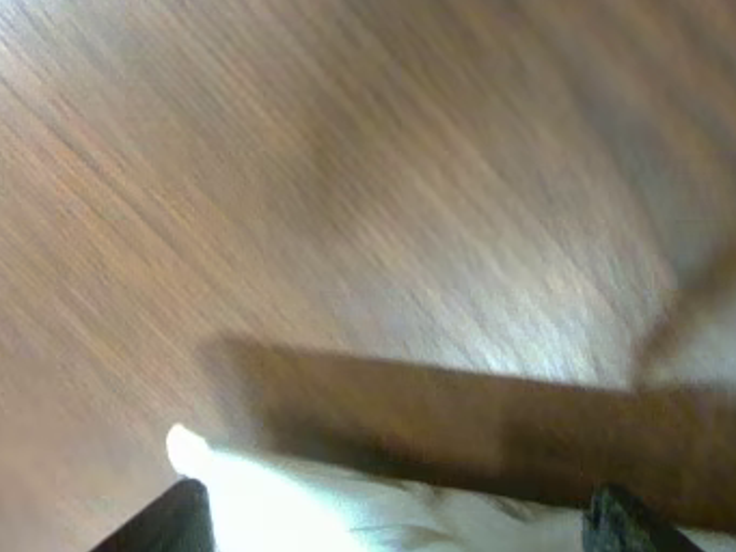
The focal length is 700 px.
Does the gap between the lens and the bright white pouch at <424, 525> exceed 30 centimetres?
Answer: nope
Determine whether the point at <171, 212> is positioned at a distance of less than 20 centimetres from the camera.
Answer: yep
Which has the lower depth value, the point at <283, 197> or the point at <581, 100>?
Answer: the point at <581, 100>
Camera distance of the point at <512, 387>?
Answer: 11.0 centimetres
Depth reading at the point at <57, 152>?
Answer: 12.1 centimetres
